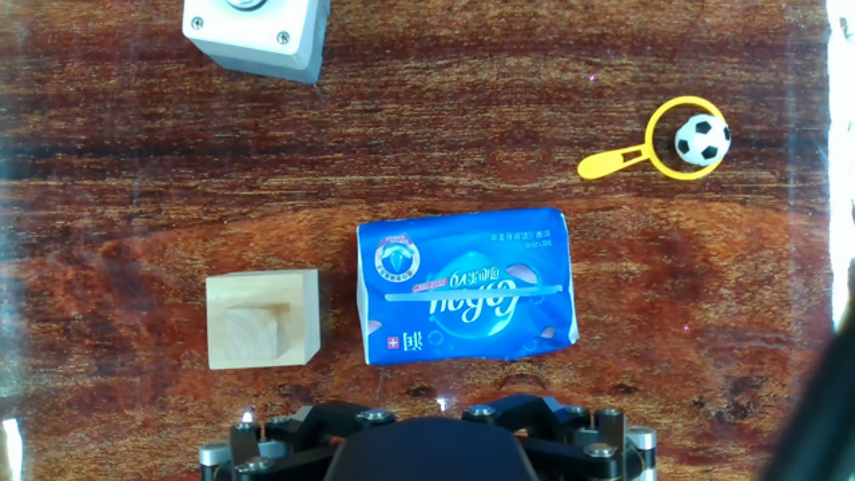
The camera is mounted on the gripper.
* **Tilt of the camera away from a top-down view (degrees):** 0
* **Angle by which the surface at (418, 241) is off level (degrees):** 14
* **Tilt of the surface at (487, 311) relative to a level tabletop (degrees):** 9
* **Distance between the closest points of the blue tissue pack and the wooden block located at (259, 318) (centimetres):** 3.2
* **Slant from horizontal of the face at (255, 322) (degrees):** 12
